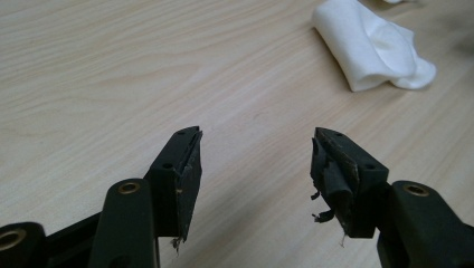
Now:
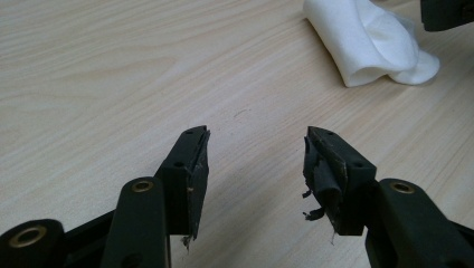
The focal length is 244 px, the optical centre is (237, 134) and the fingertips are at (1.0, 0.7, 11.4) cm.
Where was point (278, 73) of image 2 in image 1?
[291, 78]
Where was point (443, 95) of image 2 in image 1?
[439, 99]
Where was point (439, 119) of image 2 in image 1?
[436, 121]
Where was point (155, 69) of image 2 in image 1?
[181, 75]
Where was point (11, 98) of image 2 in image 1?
[54, 102]
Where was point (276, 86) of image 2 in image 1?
[289, 91]
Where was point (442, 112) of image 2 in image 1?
[438, 114]
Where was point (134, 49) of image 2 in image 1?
[160, 56]
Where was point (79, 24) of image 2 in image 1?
[108, 32]
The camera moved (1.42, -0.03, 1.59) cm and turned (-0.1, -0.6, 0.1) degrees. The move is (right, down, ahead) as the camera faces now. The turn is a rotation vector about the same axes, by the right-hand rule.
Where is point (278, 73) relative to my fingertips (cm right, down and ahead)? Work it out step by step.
Match in image 1: (291, 78)
Lens distortion: small
With the camera's turn undone = (291, 78) rotated by (0.1, 0.6, -0.1) degrees = (294, 77)
Disparity in x = 294 − 278 = 16 px
Pixels from centre = 294 − 237 = 57 px
Depth = (focal length × move right − pixels from centre × move ahead) / disparity = (244 × 1.42 − 57 × 1.59) / 16 = (346.48 − 90.63) / 16 = 255.85 / 16 = 16.0 cm
Right of the camera = (x − centre x) × depth / focal length = (278 − 237) × 16.0 / 244 = 2.7 cm
Down from the camera = (y − centre y) × depth / focal length = (73 − 134) × 16.0 / 244 = -4.0 cm
Offset = (right, down, depth) − fingertips = (2.7, -4.0, 16.0) − (1.0, 0.7, 11.4) = (1.7, -4.7, 4.6) cm
Between the fingers? no
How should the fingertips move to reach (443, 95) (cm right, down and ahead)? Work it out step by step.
Match in image 1: (439, 99)
Lens distortion: small
With the camera's turn undone = (439, 99) rotated by (0.1, 0.6, -0.1) degrees = (443, 98)
Disparity in y = 98 − 95 = 3 px, too small to triangulate
Depth by eye ≈ 17.9 cm
Right of the camera ≈ 15.3 cm
Down from the camera ≈ -2.9 cm
Offset = (right, down, depth) − fingertips = (15.3, -2.9, 17.9) − (1.0, 0.7, 11.4) = (14.3, -3.6, 6.5) cm
Between the fingers? no
